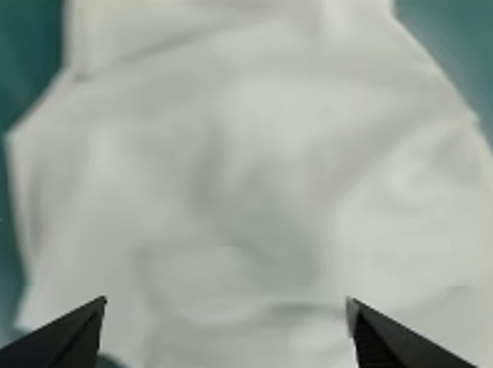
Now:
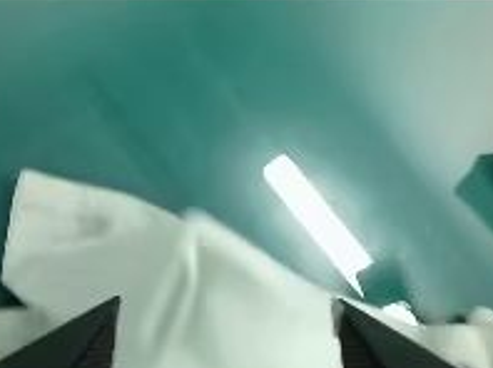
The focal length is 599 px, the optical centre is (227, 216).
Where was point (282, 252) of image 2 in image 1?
out of view
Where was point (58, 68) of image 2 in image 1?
out of view
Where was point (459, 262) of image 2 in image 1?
out of view
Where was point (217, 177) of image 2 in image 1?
out of view
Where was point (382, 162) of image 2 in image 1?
out of view
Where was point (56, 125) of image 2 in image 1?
out of view
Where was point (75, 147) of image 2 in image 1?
out of view
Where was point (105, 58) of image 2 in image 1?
out of view
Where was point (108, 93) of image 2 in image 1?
out of view
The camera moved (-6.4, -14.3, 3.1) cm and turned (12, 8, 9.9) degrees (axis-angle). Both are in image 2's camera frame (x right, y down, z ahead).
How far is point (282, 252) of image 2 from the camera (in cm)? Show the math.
Match in image 1: out of view, so can't triangulate
Depth ≈ 40.6 cm
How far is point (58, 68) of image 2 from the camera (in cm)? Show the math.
Match in image 1: out of view, so can't triangulate
Depth ≈ 38.8 cm
